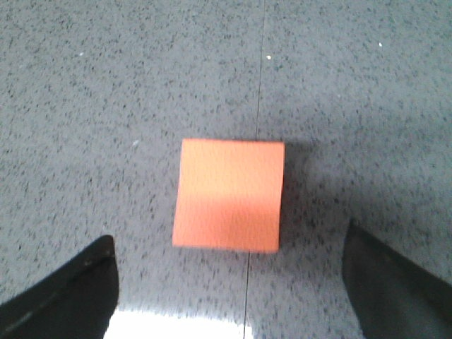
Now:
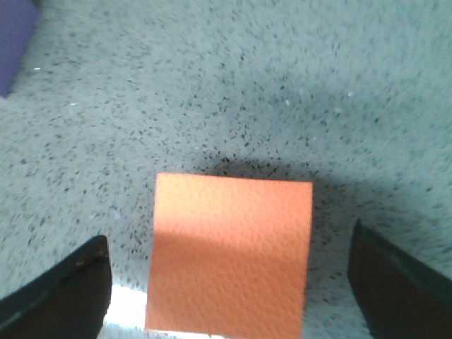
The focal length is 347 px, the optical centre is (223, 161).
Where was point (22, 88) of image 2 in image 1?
out of view
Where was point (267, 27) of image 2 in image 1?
[25, 23]
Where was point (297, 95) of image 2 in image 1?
[43, 62]
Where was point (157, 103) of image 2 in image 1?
out of view
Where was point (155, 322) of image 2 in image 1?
moved
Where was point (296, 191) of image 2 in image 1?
moved
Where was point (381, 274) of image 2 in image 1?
on the gripper
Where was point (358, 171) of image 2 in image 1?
[80, 103]
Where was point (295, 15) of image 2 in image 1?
[42, 12]
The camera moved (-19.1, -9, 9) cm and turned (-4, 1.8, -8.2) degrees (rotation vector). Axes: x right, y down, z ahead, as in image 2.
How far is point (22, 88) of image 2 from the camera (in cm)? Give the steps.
Match in image 1: out of view, so can't triangulate
Estimated depth ~ 20.7 cm
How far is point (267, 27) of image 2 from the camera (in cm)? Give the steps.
Match in image 1: (25, 23)
Lens distortion: small
Without the rotation = (25, 23) rotated by (4, -1.8, 8.2) degrees = (28, -38)
Parallax in x = 28 - 267 = -239 px
Pixels from centre = 28 - 223 = -195 px
Depth = (focal length * move right - pixels from centre * move ahead) / parallax = (347 * (-19.1) - (-195) * 9) / (-239) = (-6627.7 - (-1755)) / (-239) = -4872.7 / (-239) = 20.4 cm
